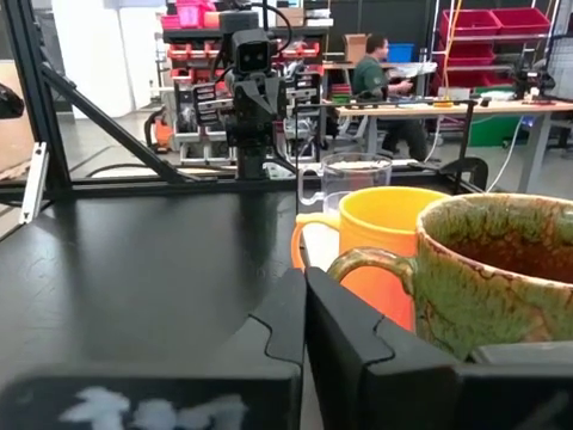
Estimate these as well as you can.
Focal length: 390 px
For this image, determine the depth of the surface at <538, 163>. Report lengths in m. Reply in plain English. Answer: The depth of the surface at <538, 163> is 2.721 metres.
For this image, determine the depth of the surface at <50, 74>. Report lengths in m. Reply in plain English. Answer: The depth of the surface at <50, 74> is 0.609 metres.
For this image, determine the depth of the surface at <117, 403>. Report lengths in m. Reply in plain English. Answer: The depth of the surface at <117, 403> is 0.034 metres.
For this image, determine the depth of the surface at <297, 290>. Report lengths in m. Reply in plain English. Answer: The depth of the surface at <297, 290> is 0.087 metres.
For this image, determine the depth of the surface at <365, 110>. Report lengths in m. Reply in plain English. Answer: The depth of the surface at <365, 110> is 2.198 metres.
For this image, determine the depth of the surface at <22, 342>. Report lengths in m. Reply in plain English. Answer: The depth of the surface at <22, 342> is 0.332 metres.
